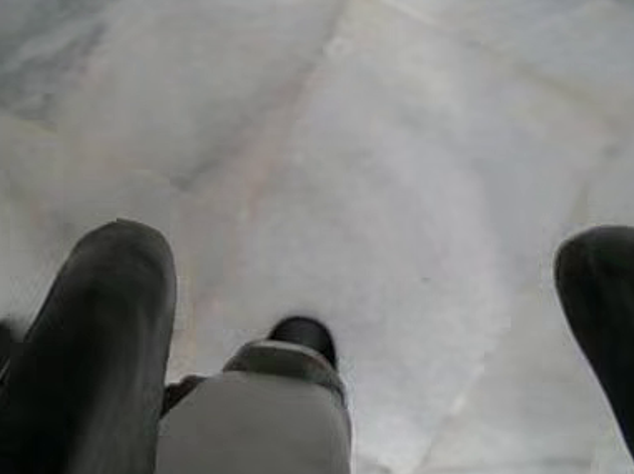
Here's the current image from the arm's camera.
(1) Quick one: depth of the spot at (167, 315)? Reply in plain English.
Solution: Seen from the camera, the spot at (167, 315) lies at a depth of 0.088 m.
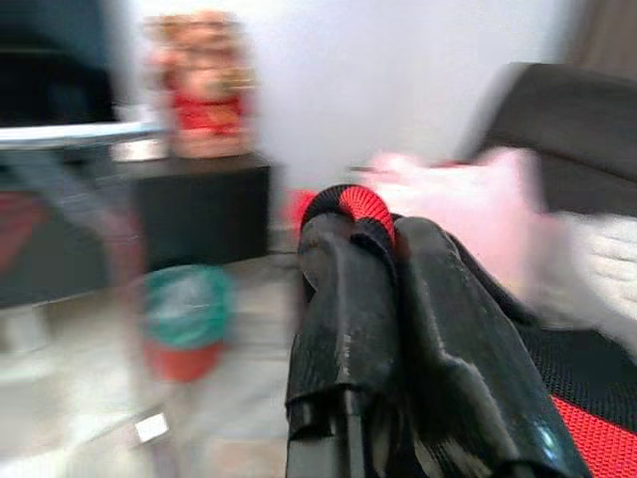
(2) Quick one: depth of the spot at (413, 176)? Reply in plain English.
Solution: Seen from the camera, the spot at (413, 176) lies at a depth of 0.790 m.
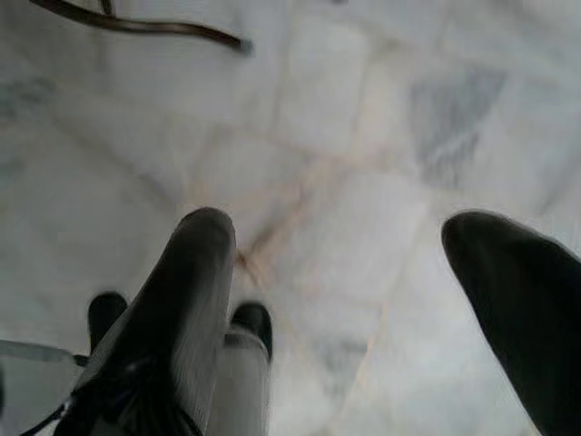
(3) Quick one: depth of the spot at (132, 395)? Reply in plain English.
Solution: Seen from the camera, the spot at (132, 395) lies at a depth of 0.056 m.
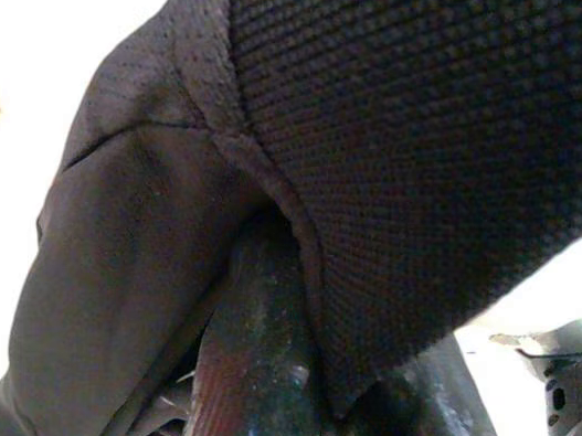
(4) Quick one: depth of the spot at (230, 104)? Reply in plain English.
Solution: Seen from the camera, the spot at (230, 104) lies at a depth of 0.060 m.
